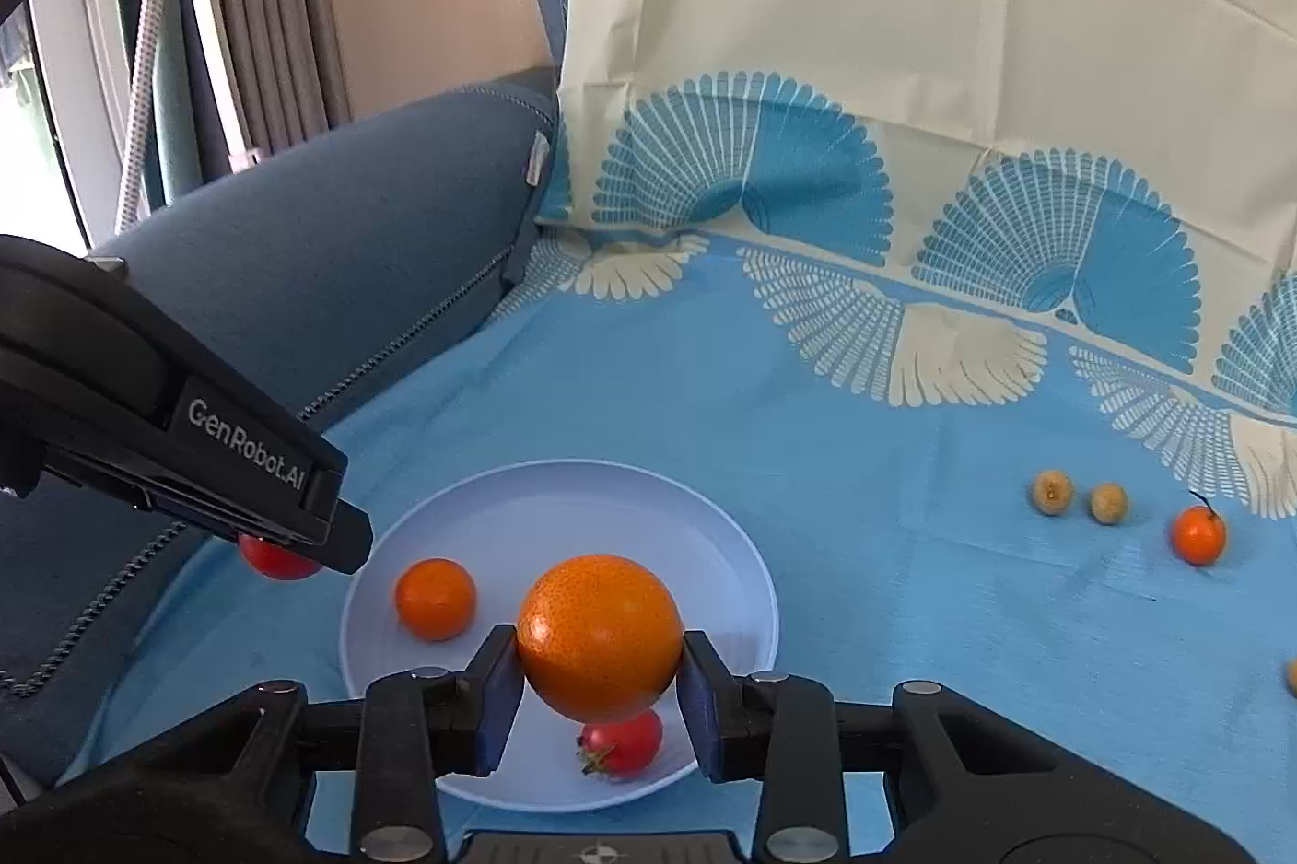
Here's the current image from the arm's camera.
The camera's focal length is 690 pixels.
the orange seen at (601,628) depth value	12.2 centimetres
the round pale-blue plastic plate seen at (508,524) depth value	35.3 centimetres
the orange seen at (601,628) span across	3.1 centimetres
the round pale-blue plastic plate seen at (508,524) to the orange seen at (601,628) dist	23.6 centimetres
